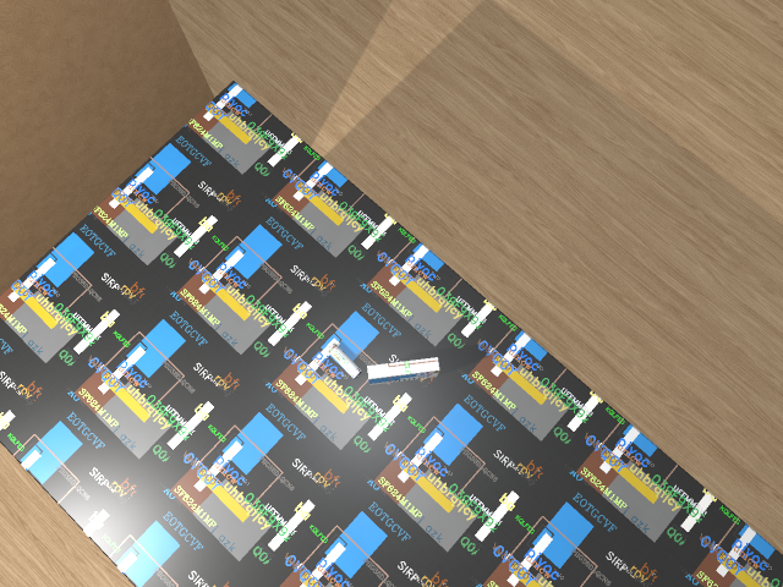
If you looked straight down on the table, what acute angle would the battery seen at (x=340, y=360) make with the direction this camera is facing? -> around 44°
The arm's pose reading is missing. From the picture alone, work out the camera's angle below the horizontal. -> around 76°
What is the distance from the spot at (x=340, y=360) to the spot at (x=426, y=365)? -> around 12 cm
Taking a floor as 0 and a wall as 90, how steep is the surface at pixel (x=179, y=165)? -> around 0°
